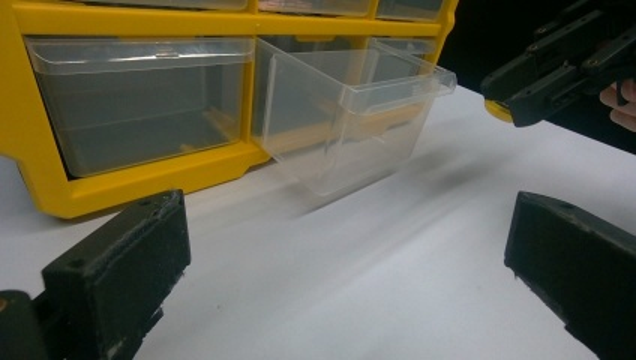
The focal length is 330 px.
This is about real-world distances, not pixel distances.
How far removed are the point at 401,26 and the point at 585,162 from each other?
1.024ft

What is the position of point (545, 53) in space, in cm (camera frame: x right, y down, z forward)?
(16.3, -9.1, 23.1)

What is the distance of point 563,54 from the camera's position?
0.23 meters

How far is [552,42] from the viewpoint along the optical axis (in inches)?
8.96

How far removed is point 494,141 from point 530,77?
0.20 m

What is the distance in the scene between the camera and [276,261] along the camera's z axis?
0.20m

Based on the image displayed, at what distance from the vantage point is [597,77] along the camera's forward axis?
190mm

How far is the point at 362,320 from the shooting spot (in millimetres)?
181

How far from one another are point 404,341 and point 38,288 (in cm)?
19.1

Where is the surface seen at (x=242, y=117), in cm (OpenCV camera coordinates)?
(-5.8, -4.8, 25.0)

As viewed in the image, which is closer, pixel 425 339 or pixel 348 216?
pixel 425 339

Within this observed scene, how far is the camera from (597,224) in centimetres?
6.2

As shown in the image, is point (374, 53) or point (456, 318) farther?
point (374, 53)

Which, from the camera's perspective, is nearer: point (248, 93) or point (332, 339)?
point (332, 339)

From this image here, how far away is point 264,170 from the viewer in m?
0.28

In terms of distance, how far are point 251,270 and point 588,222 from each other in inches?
6.62

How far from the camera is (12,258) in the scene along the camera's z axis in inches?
6.83
